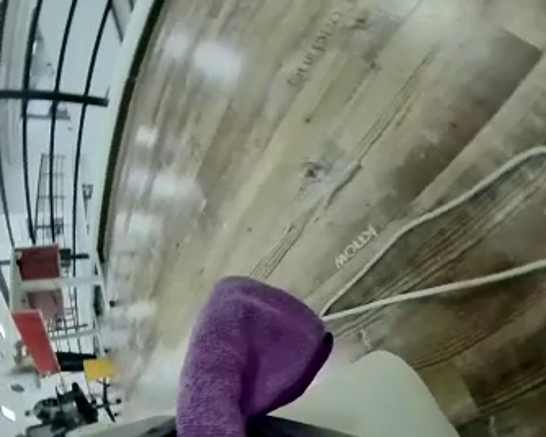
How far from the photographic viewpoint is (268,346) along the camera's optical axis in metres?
0.098

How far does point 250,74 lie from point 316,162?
1.023ft

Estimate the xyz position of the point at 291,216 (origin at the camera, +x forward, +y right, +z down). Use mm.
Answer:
(490, 36, -4)

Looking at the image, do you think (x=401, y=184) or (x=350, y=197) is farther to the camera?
(x=350, y=197)

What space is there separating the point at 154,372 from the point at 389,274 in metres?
1.203

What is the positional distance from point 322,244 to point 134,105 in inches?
53.89

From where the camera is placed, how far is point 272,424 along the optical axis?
7.2 centimetres

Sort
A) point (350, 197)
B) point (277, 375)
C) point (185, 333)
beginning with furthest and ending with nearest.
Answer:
point (185, 333) > point (350, 197) > point (277, 375)

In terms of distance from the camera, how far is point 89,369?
1.634m

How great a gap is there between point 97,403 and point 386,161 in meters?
3.211

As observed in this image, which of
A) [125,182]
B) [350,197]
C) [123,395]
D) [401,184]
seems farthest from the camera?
[123,395]

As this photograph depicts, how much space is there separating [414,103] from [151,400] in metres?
1.637

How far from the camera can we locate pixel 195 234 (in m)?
0.734

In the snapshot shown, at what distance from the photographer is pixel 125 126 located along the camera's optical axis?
54.88 inches

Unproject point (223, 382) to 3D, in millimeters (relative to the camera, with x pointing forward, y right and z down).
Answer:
(77, -17, 60)

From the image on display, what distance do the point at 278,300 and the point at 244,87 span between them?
62.1cm

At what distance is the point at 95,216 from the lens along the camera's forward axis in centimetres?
170.3

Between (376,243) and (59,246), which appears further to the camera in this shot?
(59,246)

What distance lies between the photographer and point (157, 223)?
0.951 metres

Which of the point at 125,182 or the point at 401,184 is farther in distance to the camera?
the point at 125,182

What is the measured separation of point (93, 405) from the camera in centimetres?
167.2

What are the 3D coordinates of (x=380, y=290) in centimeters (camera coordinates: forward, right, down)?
(36.0, 16.4, 9.9)

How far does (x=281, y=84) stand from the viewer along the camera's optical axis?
531 mm
